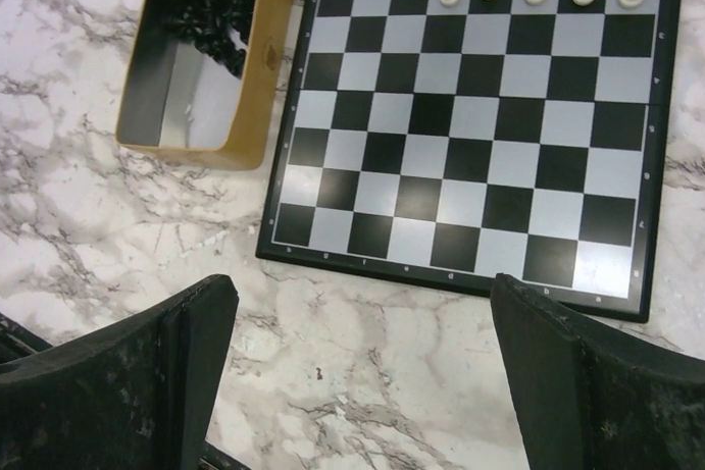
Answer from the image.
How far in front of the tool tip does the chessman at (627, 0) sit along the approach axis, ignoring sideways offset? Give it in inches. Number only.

9.0

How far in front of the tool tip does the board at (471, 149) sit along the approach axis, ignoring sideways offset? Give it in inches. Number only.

6.5

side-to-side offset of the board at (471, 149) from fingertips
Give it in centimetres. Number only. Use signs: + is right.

7.4

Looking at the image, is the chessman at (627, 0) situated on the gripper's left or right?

right

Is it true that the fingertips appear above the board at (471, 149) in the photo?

no

